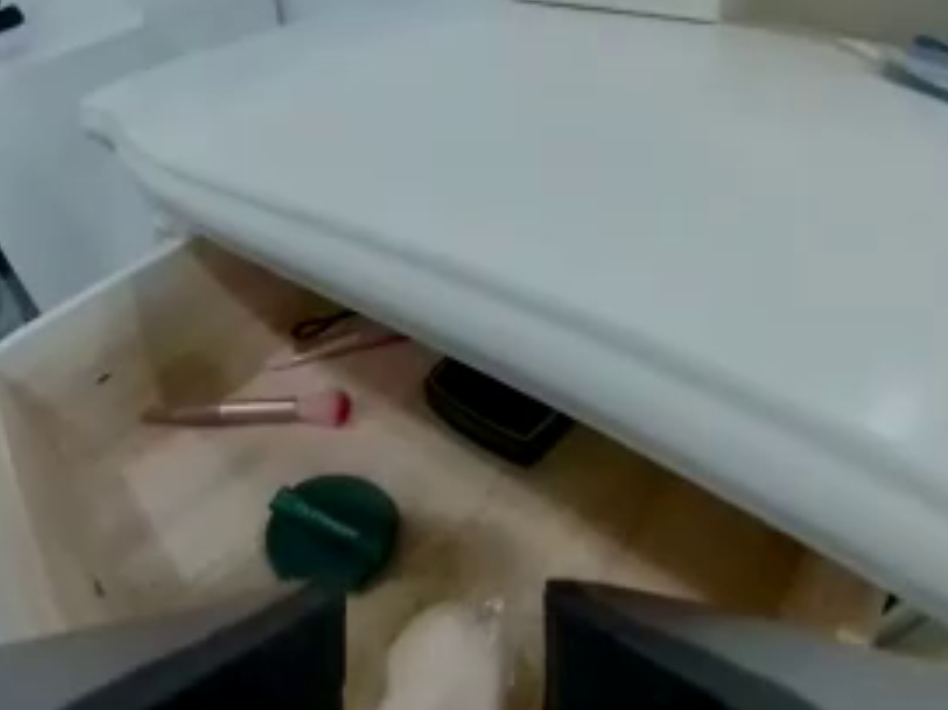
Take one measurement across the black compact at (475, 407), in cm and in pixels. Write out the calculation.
Actual size ≈ 6.7 cm
Opposite edges: (423, 381), (555, 447)
Size in the image = √((555 - 423)² + (447 - 381)²) = 148 px
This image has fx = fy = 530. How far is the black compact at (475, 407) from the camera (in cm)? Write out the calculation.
Distance from the camera = focal length × actual size / size in the image = 530 × 6.7 / 148 = 24.0 cm
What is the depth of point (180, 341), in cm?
26.0
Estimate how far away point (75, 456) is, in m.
0.237
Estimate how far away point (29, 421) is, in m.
0.207
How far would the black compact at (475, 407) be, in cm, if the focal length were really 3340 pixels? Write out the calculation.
Distance from the camera = focal length × actual size / size in the image = 3340 × 6.7 / 148 = 151.2 cm
